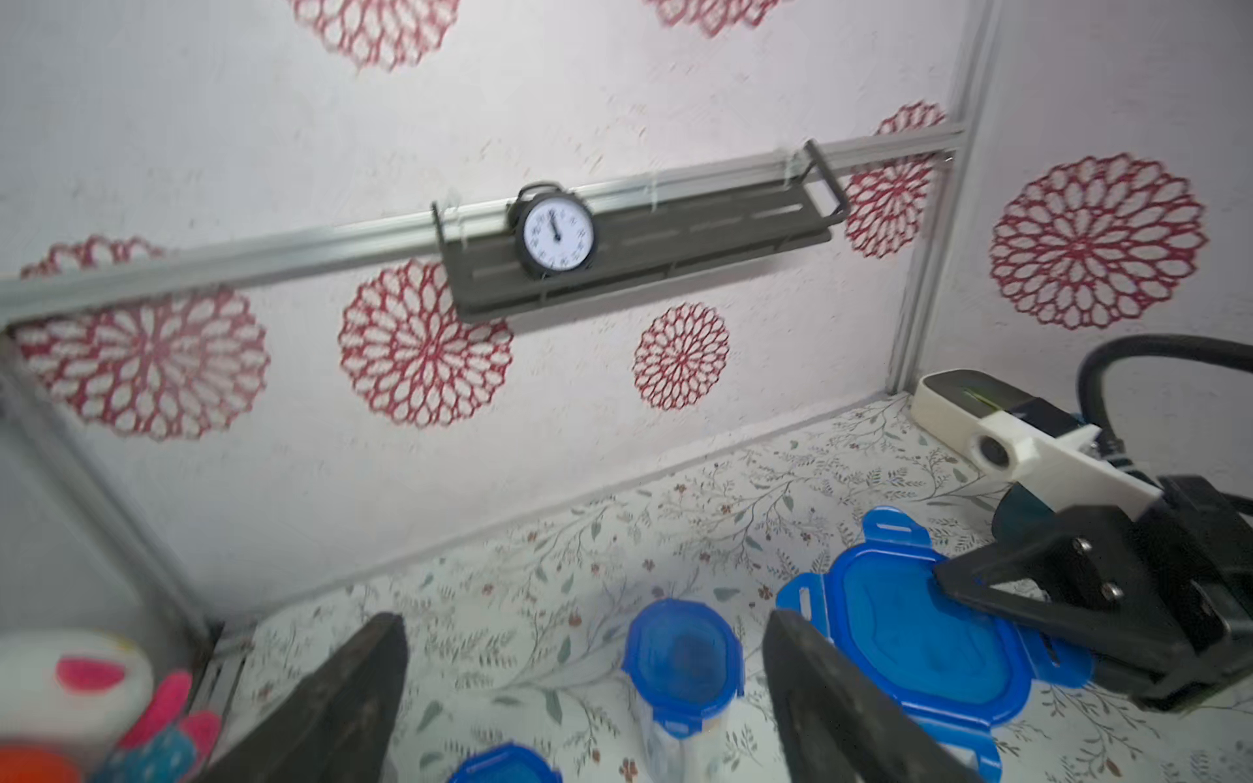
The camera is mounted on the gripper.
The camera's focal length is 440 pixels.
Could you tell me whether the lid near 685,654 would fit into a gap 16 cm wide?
Yes

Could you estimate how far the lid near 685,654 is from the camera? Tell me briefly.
Seen from the camera, the lid near 685,654 lies at a depth of 32.1 cm.

